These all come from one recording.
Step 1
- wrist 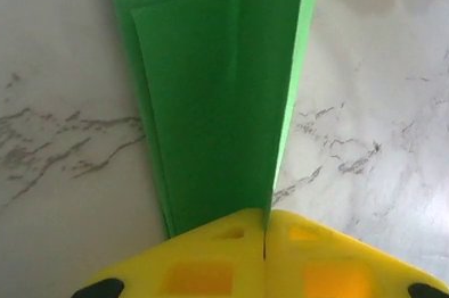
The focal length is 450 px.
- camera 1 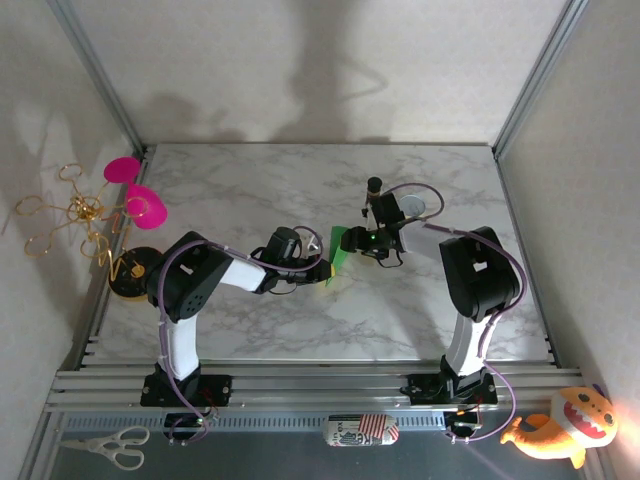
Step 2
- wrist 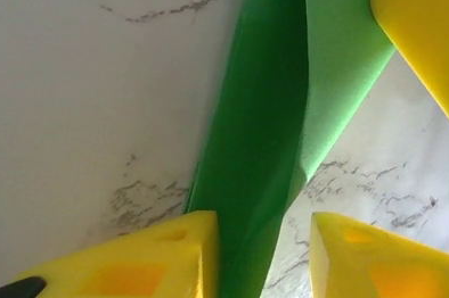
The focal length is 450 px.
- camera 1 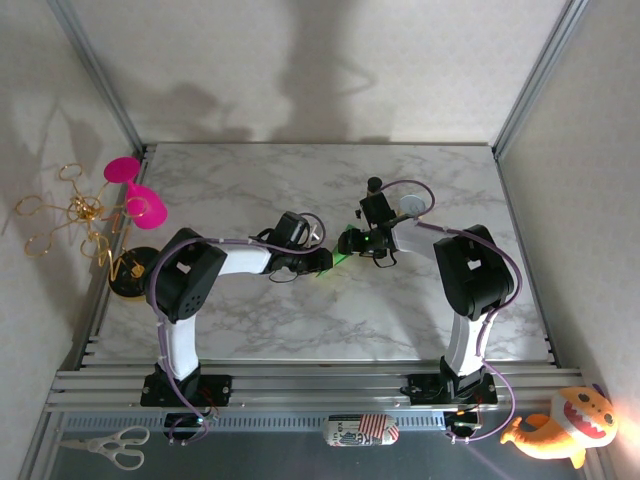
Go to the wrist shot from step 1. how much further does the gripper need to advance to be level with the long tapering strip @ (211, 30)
18 mm
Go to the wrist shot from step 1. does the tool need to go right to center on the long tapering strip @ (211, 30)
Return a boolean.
false
